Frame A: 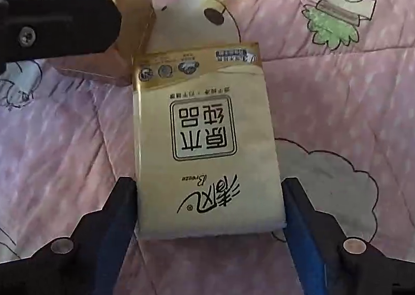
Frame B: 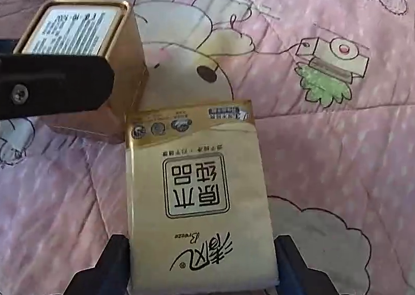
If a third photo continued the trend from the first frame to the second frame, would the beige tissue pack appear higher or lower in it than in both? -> Lower.
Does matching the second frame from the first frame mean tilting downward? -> No.
